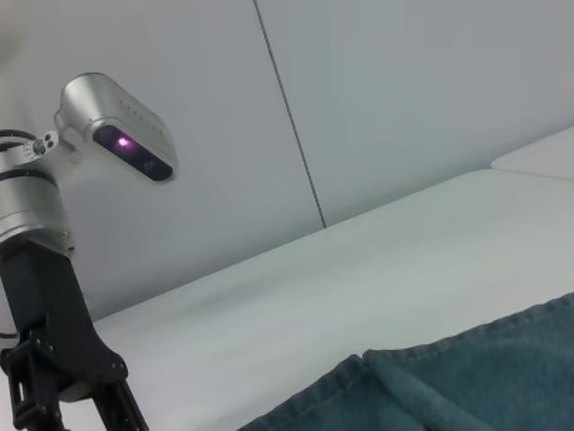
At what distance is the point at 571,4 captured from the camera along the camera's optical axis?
0.987m

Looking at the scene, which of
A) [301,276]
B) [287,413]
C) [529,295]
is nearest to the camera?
[287,413]

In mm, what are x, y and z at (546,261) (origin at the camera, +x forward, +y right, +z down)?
(664, 200, 35)

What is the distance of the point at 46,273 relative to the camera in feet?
1.707

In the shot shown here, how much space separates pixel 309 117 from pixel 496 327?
419mm

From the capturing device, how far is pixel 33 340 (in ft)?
1.584

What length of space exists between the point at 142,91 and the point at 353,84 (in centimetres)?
22.7

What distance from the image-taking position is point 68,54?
846mm

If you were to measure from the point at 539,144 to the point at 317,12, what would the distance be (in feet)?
0.995

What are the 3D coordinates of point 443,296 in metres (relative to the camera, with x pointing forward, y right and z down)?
(0.660, 0.120, 0.062)

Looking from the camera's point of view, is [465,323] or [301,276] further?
[301,276]

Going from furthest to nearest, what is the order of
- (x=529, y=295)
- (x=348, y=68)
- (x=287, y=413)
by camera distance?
1. (x=348, y=68)
2. (x=529, y=295)
3. (x=287, y=413)

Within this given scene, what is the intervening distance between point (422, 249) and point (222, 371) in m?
0.229

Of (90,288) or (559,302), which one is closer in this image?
(559,302)

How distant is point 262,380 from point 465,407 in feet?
0.571

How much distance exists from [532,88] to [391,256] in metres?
0.340

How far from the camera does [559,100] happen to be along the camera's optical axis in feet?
3.319

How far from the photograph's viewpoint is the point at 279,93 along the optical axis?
0.916 metres

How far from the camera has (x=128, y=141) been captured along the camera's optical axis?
0.548 meters

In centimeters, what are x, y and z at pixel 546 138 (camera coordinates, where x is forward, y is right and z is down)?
(100.4, 30.2, -8.9)

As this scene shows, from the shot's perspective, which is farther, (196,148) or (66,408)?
(196,148)

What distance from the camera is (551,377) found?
49.1 cm

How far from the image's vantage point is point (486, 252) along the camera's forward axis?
28.34 inches
